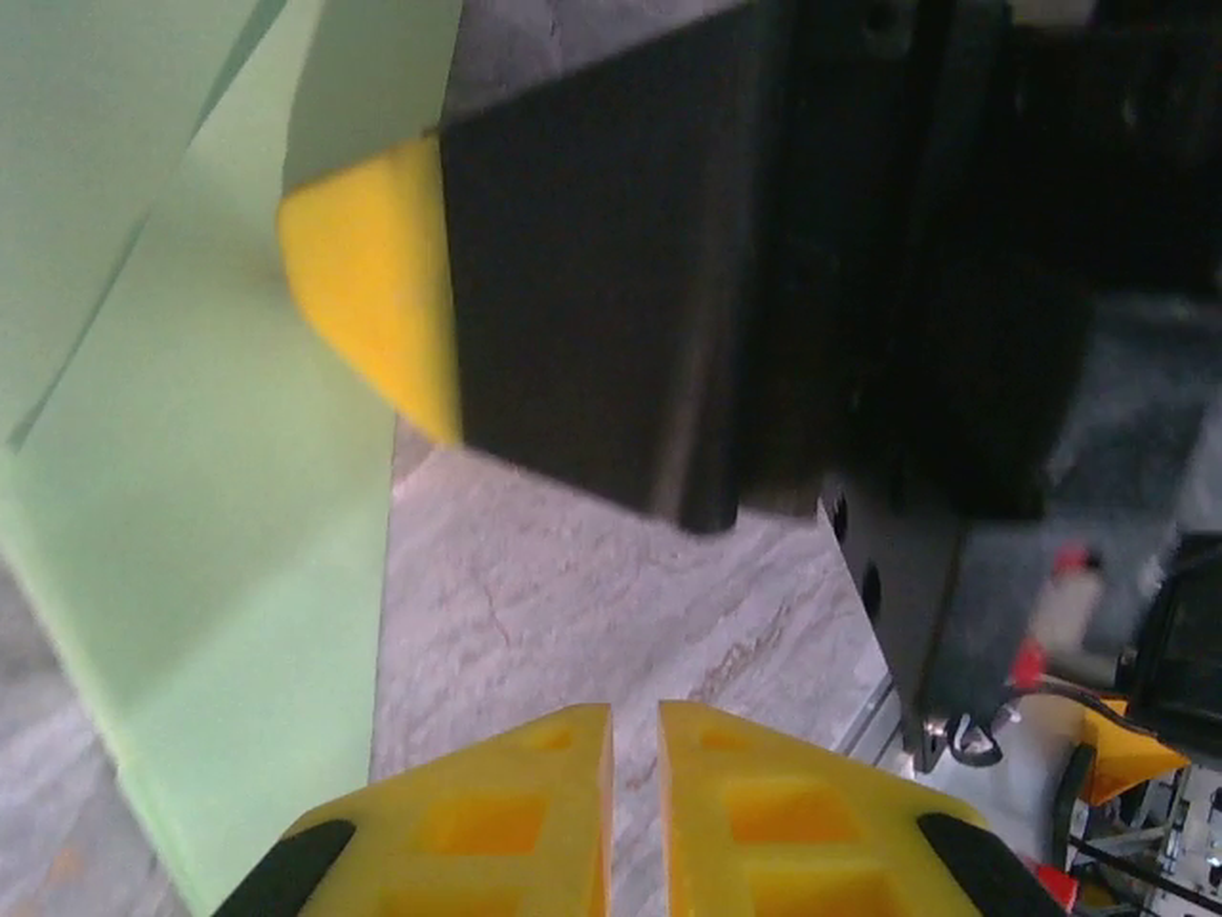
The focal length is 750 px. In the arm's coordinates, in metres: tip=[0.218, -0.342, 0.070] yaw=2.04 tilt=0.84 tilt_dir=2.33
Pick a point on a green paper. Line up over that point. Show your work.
Green paper: pixel (197, 482)
Going straight down, the gripper lands at: (395, 609)
Gap right in the image: about -0.029 m
Gap up in the image: about 0.029 m
Image right, in the arm's axes = (cos(yaw), sin(yaw)) = (cos(2.04), sin(2.04)) = (-0.452, 0.892)
Image up, in the arm's axes = (-sin(yaw), cos(yaw)) = (-0.892, -0.452)
Move = gap right * image right + gap up * image up = -0.029 * (-0.452, 0.892) + 0.029 * (-0.892, -0.452) = (-0.013, -0.039) m
Target = tip + move = (0.218, -0.342) + (-0.013, -0.039) = (0.205, -0.381) m
Distance to move = sqrt((-0.013)^2 + (-0.039)^2) = 0.041 m
Lined up before the move (within 0.02 m)? 0.041 >= 0.02, so no
